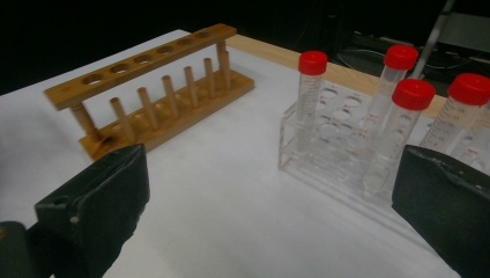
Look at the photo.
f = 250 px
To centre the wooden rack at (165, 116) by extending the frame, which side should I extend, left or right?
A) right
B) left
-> B) left
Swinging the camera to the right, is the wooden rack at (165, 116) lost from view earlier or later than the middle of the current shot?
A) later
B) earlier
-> B) earlier
